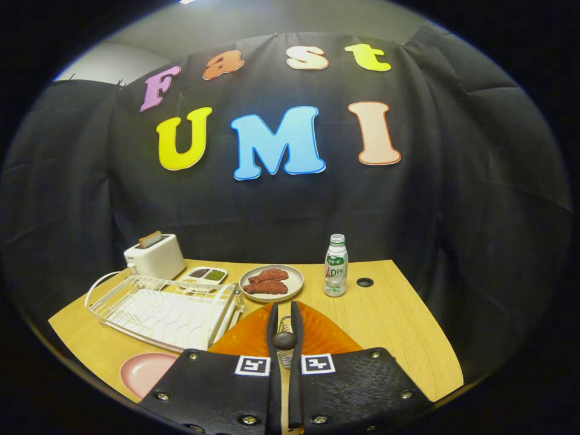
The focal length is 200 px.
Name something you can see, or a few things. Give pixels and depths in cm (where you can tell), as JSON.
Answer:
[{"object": "glossy ribbed orange plastic basket", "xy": [317, 332], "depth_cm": 9.2}, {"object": "white coated-wire dish rack", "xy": [165, 308]}, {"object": "spoon", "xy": [284, 341], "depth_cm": 8.4}]

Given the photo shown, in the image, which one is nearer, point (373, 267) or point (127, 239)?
point (373, 267)

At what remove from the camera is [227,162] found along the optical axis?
713 millimetres

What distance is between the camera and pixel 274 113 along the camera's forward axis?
2.141 ft

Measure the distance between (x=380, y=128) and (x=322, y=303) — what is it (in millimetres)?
702

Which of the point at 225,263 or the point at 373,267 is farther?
the point at 225,263

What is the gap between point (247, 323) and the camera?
103 millimetres

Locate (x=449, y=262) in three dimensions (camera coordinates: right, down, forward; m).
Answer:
(0.629, 0.193, 0.569)

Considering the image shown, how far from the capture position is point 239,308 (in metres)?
0.46

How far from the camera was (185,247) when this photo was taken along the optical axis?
2.651 ft

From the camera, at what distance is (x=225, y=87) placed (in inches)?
25.47

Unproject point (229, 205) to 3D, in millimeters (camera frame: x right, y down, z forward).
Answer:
(-233, -57, 745)

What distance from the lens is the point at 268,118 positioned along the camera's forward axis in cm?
65.9

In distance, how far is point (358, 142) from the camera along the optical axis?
0.64 metres

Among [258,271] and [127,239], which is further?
[127,239]

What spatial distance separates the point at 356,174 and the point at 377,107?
1.091ft

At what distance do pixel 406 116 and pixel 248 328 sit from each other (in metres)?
0.86

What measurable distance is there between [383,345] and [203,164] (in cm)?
88.4
